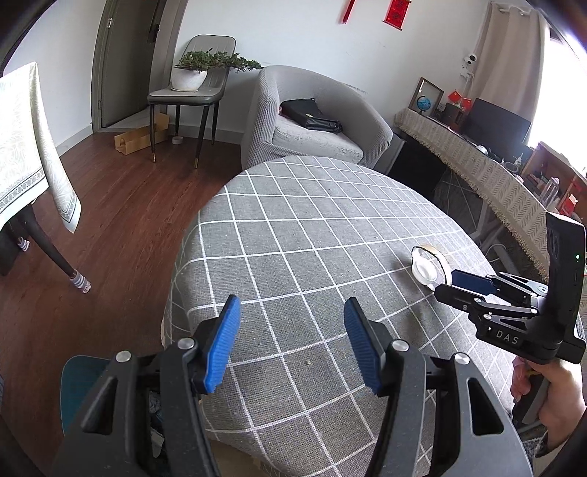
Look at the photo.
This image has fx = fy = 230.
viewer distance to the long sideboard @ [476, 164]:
0.749 m
